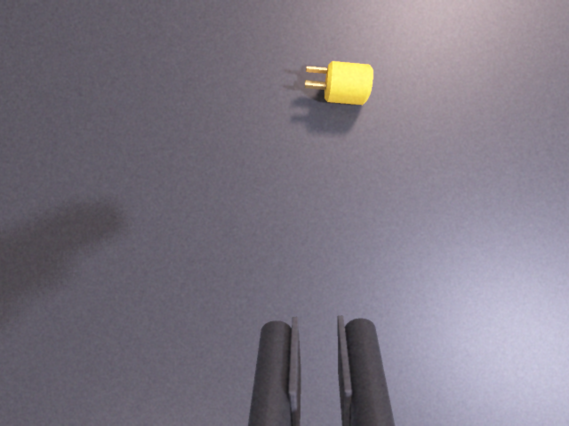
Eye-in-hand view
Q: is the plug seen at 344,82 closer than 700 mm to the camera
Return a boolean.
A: True
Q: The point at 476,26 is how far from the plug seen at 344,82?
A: 138 mm.
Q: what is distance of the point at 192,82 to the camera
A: 346 mm.
